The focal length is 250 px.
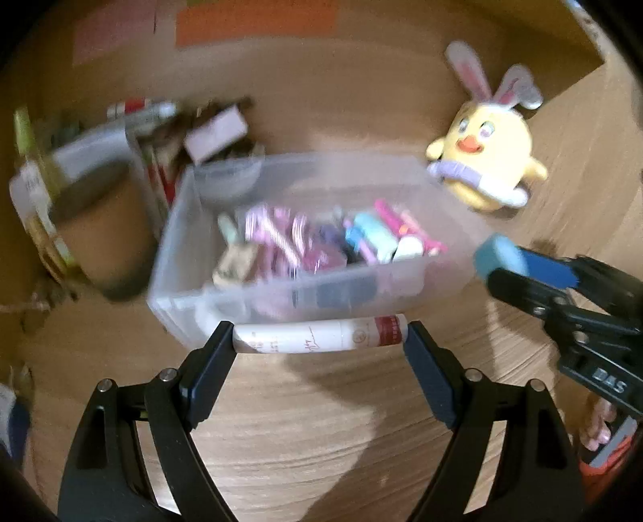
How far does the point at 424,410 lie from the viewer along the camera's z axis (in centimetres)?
14.7

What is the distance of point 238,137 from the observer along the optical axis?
0.262 metres

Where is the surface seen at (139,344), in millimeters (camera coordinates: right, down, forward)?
(-156, 73, 162)

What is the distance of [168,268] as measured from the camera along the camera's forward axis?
0.132 metres

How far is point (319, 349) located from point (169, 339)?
14.4 cm

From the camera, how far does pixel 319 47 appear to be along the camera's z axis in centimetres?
23.4

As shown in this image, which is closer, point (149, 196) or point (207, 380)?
point (207, 380)

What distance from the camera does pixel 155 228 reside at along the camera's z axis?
0.248 m

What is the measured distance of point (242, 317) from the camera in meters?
0.142

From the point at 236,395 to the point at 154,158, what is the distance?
9.24 inches

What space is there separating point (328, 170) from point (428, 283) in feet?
0.515

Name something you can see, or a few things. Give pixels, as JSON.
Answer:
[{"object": "clear plastic bin", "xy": [193, 257]}]

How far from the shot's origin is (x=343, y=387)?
0.526 feet

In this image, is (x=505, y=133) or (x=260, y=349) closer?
(x=260, y=349)

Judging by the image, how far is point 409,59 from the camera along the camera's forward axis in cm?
25.8

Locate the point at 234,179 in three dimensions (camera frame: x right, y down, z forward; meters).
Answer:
(-0.088, -0.083, 0.234)

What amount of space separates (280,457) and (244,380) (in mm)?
62

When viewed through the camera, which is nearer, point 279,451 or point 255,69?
point 279,451
